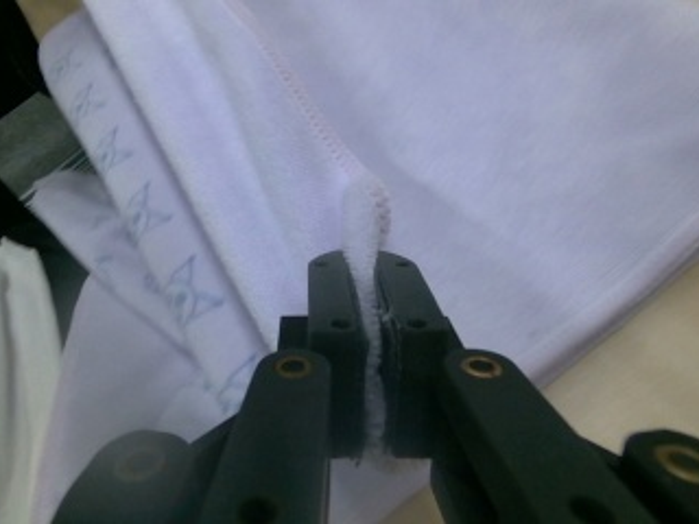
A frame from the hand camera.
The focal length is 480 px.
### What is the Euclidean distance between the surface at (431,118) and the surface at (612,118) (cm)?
Somewhere around 6.5cm.

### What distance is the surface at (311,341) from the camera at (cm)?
Roughly 7.9cm.

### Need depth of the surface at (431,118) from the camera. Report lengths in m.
I'd say 0.199m.

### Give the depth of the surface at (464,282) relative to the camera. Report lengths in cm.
I'd say 16.4cm.

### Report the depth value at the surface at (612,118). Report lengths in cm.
About 17.5cm.

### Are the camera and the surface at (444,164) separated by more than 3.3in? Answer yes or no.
Yes

